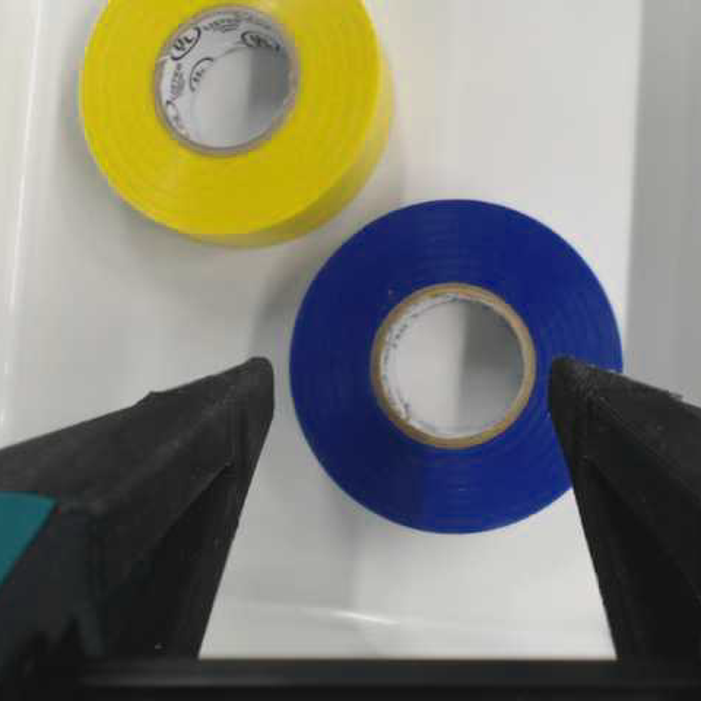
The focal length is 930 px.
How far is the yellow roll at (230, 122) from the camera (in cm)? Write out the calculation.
Physical size: about 7.5 cm
Endpoints: (83, 122), (389, 122)
Apparent size = 389 - 83 = 306 px
Distance from the camera = focal length * physical size / apparent size = 930 * 7.5 / 306 = 22.8 cm
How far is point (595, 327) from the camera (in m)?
0.205
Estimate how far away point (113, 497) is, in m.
0.099
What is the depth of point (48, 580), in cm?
8.9
